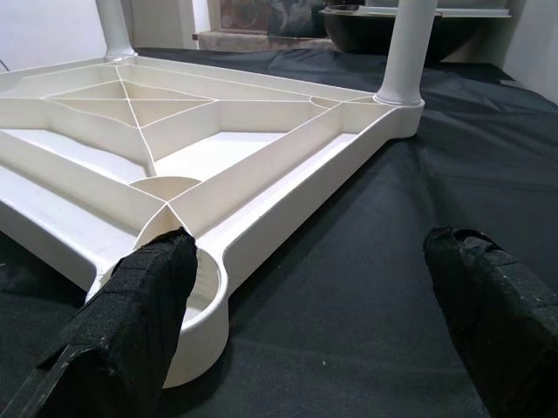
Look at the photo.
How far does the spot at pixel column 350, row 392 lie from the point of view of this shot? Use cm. Around 14.4 centimeters.
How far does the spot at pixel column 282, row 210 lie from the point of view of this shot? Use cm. Around 21.1 centimeters.
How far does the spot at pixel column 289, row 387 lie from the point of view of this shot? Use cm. Around 14.5 centimeters.
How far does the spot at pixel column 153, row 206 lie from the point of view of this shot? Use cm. Around 19.8 centimeters.
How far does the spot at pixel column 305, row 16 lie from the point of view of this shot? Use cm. Around 110.9 centimeters.
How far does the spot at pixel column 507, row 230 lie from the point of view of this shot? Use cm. Around 24.4 centimeters.
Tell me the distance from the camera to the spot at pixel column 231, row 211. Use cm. Around 25.5 centimeters.
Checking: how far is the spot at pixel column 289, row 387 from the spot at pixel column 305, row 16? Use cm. Around 117.3 centimeters.
